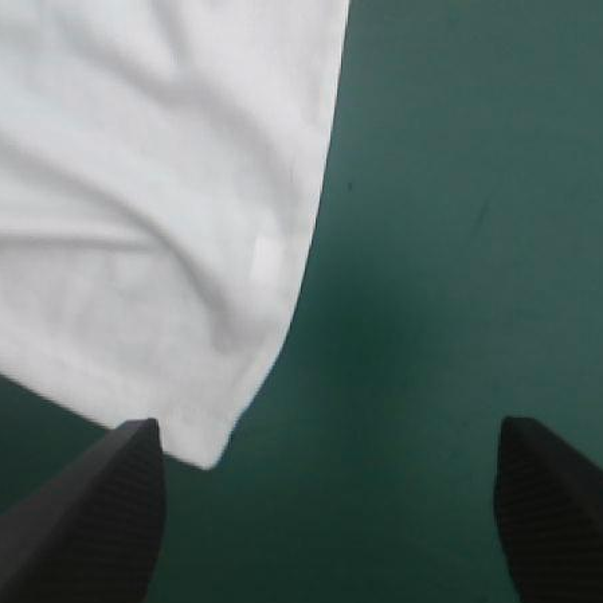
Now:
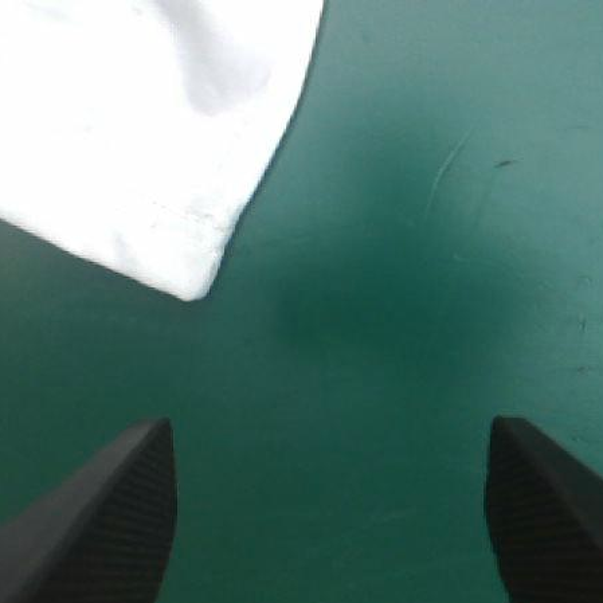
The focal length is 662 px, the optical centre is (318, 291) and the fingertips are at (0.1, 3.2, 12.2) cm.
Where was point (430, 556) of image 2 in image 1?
out of view
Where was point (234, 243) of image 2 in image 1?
[236, 431]
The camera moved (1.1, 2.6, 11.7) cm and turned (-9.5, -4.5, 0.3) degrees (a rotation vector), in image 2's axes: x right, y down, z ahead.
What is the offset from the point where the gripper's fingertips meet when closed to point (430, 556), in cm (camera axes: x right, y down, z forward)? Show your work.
Match in image 1: out of view, so can't triangulate
Depth ≈ 19.8 cm
Right of the camera = (x - centre x) × depth / focal length = (430 - 318) × 19.8 / 662 = 3.3 cm
Down from the camera = (y - centre y) × depth / focal length = (556 - 291) × 19.8 / 662 = 7.9 cm
From the fingertips = (right, down, depth) - fingertips = (3.3, 7.9, 19.8) - (0.1, 3.2, 12.2) = (3.2, 4.7, 7.6) cm
Would closing now pinch that exact spot? no
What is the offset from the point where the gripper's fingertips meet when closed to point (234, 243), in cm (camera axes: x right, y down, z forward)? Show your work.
Match in image 1: (236, 431)
Lens distortion: small
Corrected for the turn = (236, 431) rotated by (9.5, 4.5, -0.3) degrees = (290, 319)
Shift in y = 319 - 243 = 76 px
Pixels from centre = 319 - 291 = 28 px
Depth = (focal length × move down - pixels from centre × move ahead) / shift = (662 × 2.6 - 28 × 11.7) / 76 = (1721.2 - 327.6) / 76 = 1393.6 / 76 = 18.3 cm
Right of the camera = (x - centre x) × depth / focal length = (234 - 318) × 18.3 / 662 = -2.3 cm
Down from the camera = (y - centre y) × depth / focal length = (243 - 291) × 18.3 / 662 = -1.3 cm
From the fingertips = (right, down, depth) - fingertips = (-2.3, -1.3, 18.3) - (0.1, 3.2, 12.2) = (-2.4, -4.5, 6.1) cm
Would closing now pinch that exact spot? no
